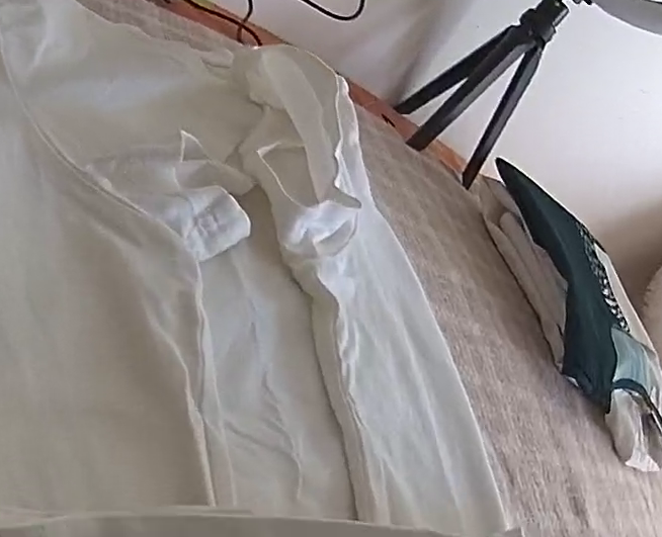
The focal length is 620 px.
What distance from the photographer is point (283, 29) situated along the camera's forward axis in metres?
0.53

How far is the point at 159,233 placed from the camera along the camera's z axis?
191mm

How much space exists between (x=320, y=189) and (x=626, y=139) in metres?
0.66

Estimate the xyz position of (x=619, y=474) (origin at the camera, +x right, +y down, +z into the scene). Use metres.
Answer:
(0.237, 0.139, 0.436)

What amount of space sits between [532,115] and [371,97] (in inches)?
8.53

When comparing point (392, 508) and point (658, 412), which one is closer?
point (392, 508)

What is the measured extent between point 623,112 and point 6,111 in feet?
2.39

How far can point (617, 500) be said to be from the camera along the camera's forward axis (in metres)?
0.40

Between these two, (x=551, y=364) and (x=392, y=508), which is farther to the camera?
(x=551, y=364)

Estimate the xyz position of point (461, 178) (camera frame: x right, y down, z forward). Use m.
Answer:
(0.127, -0.089, 0.590)

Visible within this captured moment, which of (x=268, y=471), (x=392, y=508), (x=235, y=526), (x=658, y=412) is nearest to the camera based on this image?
(x=235, y=526)

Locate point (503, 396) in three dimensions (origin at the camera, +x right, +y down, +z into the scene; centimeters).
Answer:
(9.9, 6.5, 33.7)

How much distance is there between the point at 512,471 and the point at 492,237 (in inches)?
10.38

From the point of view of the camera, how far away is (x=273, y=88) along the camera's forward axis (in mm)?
285

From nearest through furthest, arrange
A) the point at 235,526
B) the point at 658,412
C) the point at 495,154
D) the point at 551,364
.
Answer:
the point at 235,526
the point at 551,364
the point at 658,412
the point at 495,154

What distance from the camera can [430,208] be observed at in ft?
1.48

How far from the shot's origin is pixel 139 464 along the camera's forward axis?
5.46 inches

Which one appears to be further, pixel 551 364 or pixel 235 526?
pixel 551 364

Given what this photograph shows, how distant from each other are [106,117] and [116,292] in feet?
0.28

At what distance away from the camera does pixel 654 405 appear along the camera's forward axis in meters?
0.50

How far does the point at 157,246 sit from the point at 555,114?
0.63 m

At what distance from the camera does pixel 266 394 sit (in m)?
0.19

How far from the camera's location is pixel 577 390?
0.46 m
